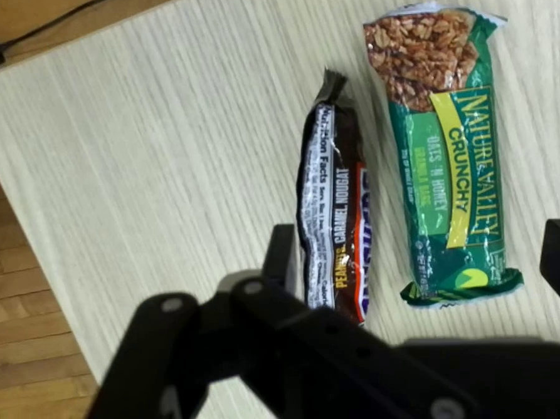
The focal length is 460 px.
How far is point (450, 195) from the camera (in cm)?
19.4
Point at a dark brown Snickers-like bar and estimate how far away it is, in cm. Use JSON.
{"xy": [332, 213], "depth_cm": 20.2}
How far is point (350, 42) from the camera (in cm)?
20.7
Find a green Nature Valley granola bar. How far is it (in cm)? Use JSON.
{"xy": [452, 175], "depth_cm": 19.2}
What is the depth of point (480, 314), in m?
0.230
